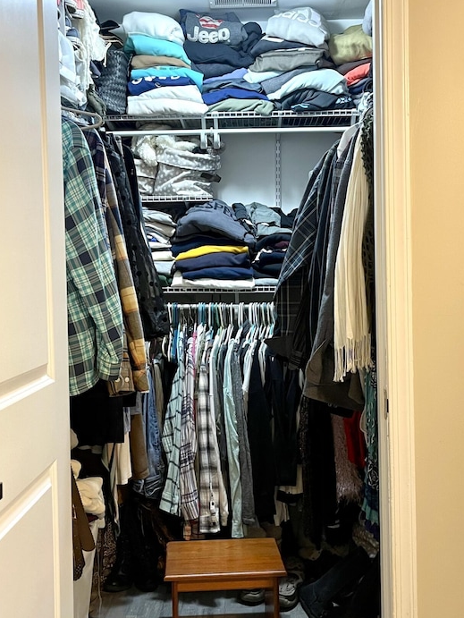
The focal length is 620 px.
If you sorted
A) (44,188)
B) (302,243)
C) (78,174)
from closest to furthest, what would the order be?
(44,188) → (78,174) → (302,243)

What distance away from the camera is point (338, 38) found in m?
2.79

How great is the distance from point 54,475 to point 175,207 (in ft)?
6.16

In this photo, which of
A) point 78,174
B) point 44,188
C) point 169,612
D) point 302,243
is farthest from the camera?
point 169,612

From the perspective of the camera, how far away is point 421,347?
1367 mm

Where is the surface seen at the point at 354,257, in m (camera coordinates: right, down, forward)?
(0.31, -0.13, 1.56)

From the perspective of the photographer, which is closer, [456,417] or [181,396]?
[456,417]

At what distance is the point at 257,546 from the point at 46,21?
75.6 inches

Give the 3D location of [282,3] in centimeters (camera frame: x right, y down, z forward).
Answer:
(24, -143, 286)

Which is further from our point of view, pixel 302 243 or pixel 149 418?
pixel 149 418

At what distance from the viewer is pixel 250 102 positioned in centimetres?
276

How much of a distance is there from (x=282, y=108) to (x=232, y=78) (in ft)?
0.92

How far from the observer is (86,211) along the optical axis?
1.56m

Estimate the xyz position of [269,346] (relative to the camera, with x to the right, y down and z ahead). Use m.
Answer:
(0.12, 0.12, 1.98)

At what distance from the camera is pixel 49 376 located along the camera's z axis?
1.28 m

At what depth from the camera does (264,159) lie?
10.3ft

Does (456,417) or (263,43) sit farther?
(263,43)

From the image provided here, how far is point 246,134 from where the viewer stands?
3142mm

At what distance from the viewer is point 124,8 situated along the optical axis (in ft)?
9.61

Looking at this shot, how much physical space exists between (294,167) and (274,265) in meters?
0.65

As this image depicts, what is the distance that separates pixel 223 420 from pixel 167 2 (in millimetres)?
1935

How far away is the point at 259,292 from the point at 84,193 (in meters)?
1.50

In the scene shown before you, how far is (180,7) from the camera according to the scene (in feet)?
9.59
